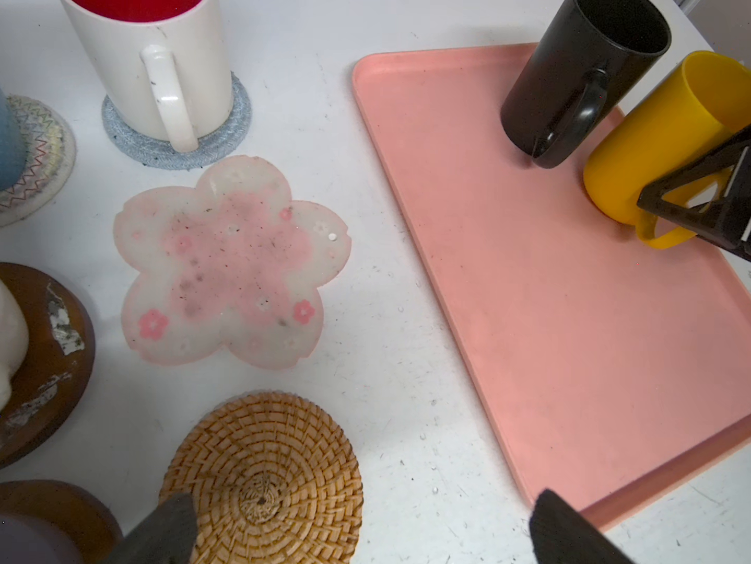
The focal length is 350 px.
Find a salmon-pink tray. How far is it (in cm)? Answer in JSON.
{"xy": [632, 368], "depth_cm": 26.4}
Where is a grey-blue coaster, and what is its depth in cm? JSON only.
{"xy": [145, 148], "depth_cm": 25.4}
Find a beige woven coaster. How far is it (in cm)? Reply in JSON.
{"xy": [263, 464], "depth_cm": 19.6}
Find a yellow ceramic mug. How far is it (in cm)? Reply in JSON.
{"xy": [713, 96], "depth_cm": 26.6}
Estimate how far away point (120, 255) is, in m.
0.227
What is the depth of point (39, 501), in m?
0.168
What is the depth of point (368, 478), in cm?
20.7
